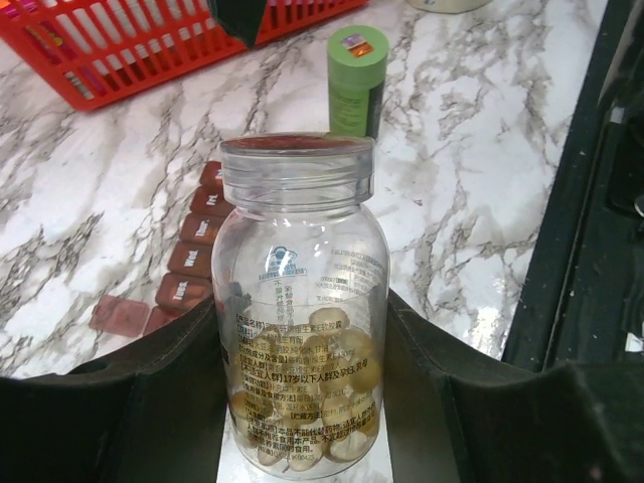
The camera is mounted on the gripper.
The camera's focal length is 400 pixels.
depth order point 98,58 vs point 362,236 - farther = point 98,58
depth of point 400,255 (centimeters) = 34.6
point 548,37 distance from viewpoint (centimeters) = 46.3
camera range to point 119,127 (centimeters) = 42.2
